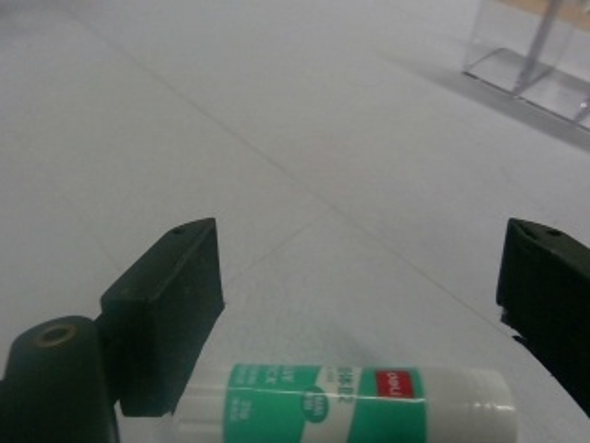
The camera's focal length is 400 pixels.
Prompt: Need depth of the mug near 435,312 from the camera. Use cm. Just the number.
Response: not in the image

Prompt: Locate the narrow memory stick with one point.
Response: no narrow memory stick in this image

Prompt: Need depth of the spot at pixel 100,54 from the camera. Use cm. Just the number.
Response: 30.7

Prompt: Which one is more distant from the lens: the spot at pixel 236,133 or the spot at pixel 45,303?
Response: spot at pixel 236,133

